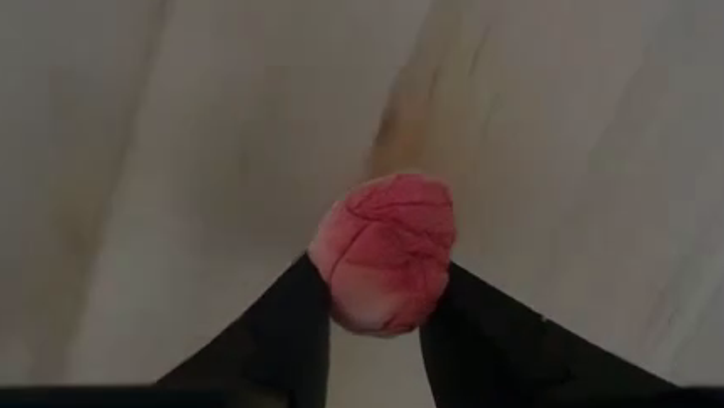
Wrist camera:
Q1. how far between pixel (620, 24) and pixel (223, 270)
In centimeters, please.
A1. about 9.8 centimeters

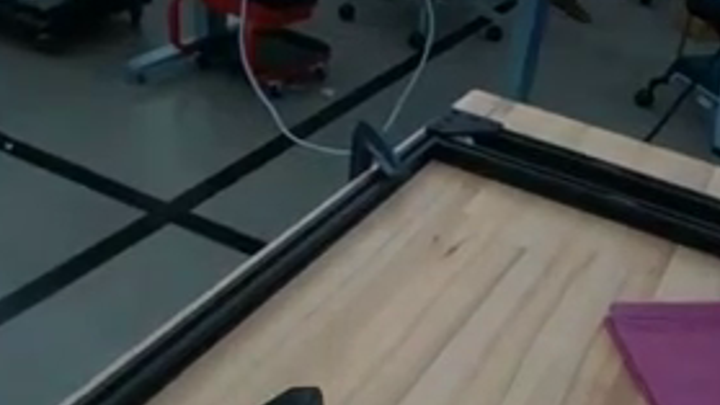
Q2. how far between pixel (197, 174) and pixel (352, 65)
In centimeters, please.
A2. about 97.5 centimeters

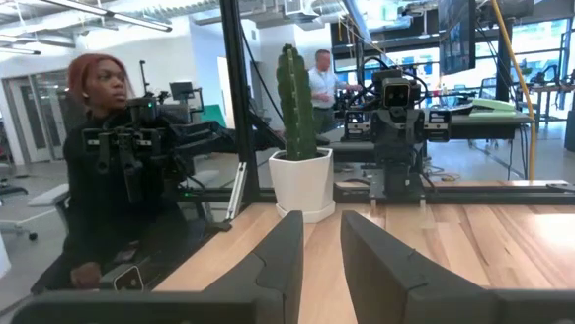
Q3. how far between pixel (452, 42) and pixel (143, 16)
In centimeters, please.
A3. about 542.1 centimeters

